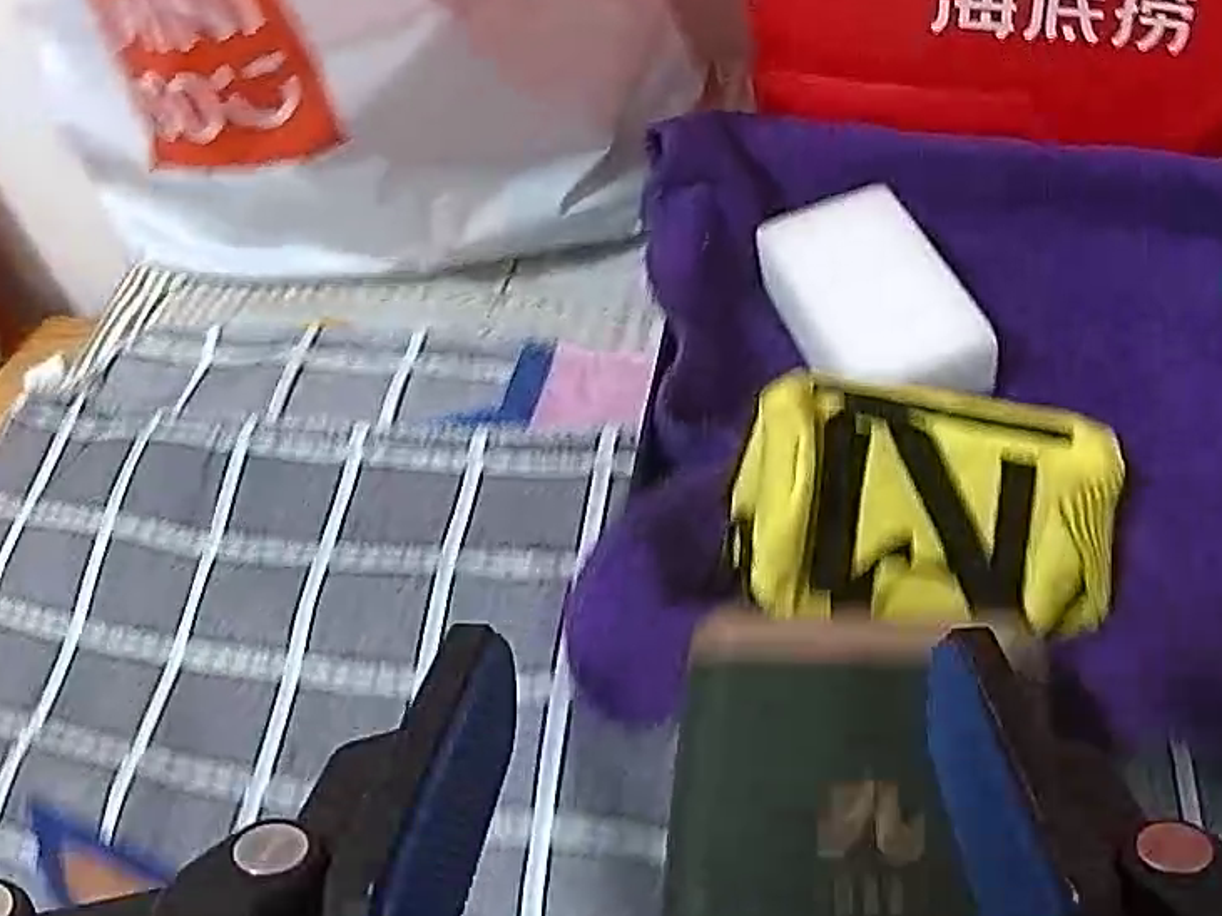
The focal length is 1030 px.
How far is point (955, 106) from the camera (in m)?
0.367
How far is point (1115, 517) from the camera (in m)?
0.294
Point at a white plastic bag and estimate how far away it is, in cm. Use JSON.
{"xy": [341, 17], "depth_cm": 26.3}
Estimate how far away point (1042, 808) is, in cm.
8.3
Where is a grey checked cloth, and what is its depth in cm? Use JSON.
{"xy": [213, 560], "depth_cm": 30.0}
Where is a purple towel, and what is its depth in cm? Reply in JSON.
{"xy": [1104, 259], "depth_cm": 36.5}
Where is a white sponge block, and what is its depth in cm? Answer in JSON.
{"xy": [871, 305], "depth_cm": 31.4}
